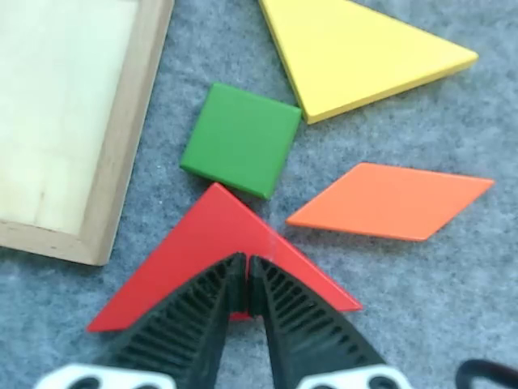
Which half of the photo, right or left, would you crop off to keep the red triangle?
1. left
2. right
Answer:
2.
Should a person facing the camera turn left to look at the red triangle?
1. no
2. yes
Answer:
1.
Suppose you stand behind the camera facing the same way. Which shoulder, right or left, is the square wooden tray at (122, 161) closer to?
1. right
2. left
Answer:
2.
